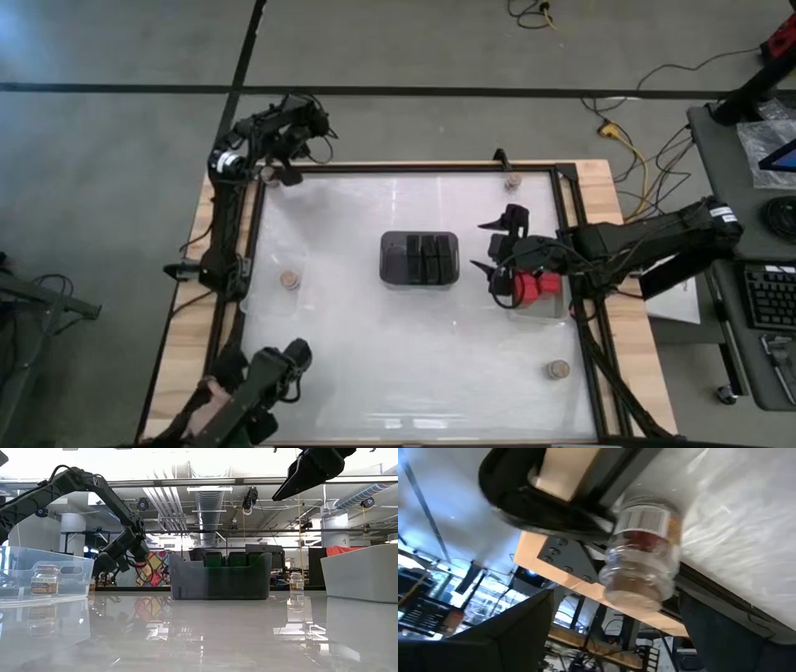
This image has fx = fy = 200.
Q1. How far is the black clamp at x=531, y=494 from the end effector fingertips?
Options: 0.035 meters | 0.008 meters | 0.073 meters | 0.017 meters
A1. 0.073 meters

